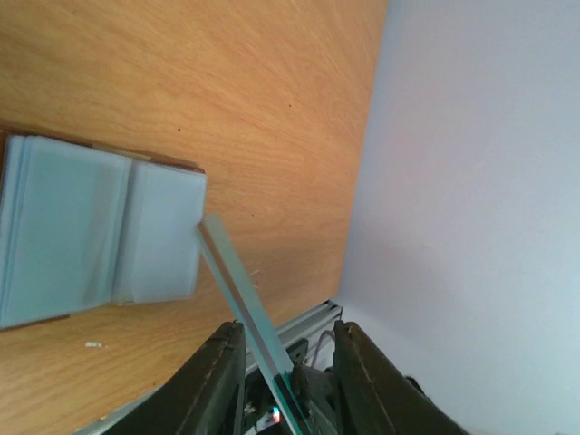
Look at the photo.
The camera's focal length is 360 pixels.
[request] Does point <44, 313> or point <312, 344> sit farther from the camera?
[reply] point <312, 344>
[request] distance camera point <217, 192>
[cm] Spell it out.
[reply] thirty-two centimetres
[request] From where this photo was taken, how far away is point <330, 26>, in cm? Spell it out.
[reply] forty-nine centimetres
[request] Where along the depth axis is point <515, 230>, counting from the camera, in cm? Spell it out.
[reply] sixty-five centimetres
